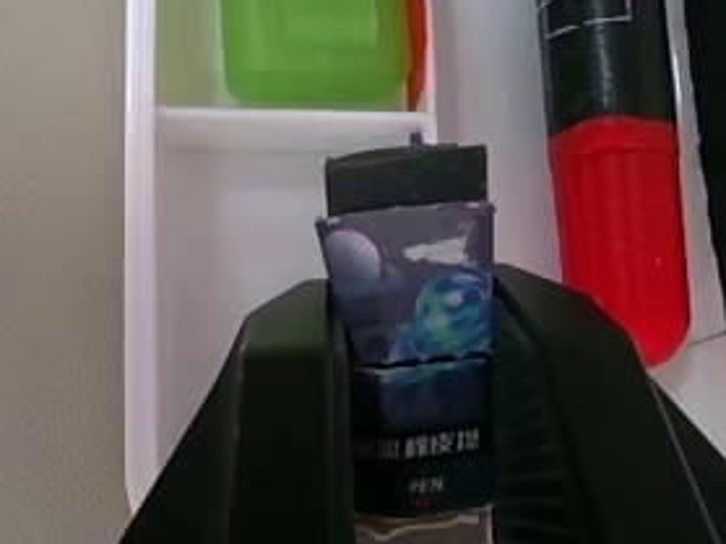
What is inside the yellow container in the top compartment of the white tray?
The container in the top compartment is green, not yellow.

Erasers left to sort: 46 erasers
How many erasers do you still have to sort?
There are 46 erasers left to sort.

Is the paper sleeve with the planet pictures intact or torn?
It's torn, with a split running across it and ragged edges.

Estimate depth: point 688,480. Use a full sentence.
The camera sees point 688,480 at a depth of 0.070 meters.

Quick one: depth of the small dark blue block at pixel 412,298? Use a full sentence.
The small dark blue block at pixel 412,298 is at a depth of 0.093 meters.

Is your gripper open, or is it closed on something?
It's closed on a small block in a printed paper sleeve.

